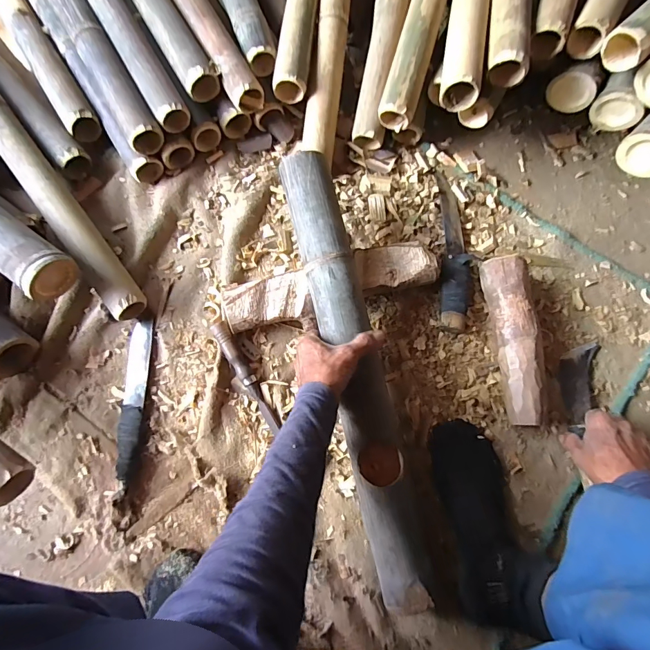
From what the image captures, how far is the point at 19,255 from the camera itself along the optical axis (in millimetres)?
537

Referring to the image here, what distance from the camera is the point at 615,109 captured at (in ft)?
2.046

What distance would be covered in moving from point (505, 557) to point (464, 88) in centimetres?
61.3

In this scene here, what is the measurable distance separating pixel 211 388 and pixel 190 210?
1.023 ft

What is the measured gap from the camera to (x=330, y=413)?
45.4 centimetres

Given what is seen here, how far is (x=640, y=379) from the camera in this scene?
0.613 meters

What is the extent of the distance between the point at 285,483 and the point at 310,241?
0.324 metres

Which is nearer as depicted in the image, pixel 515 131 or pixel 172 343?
pixel 172 343

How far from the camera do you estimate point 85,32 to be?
2.167 ft

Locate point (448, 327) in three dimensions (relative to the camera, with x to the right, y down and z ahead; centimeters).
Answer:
(18.9, 0.4, 60.9)

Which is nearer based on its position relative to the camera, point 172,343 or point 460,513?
point 460,513

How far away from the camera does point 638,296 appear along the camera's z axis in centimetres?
64.4

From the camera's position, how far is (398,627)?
0.529 meters

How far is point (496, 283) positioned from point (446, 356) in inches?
5.26

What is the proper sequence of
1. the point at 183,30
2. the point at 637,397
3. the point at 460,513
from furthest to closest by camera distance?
1. the point at 183,30
2. the point at 637,397
3. the point at 460,513

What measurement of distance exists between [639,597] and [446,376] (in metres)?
0.355

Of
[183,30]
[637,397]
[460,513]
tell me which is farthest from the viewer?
[183,30]

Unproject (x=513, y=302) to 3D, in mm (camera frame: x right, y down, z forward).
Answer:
(275, -33, 583)

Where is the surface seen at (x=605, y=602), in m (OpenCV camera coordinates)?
(0.217, 0.215, 0.308)

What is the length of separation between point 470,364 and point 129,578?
57.1cm

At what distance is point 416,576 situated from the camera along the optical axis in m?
0.484

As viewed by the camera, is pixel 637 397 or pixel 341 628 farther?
pixel 637 397

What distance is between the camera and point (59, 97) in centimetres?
67.8
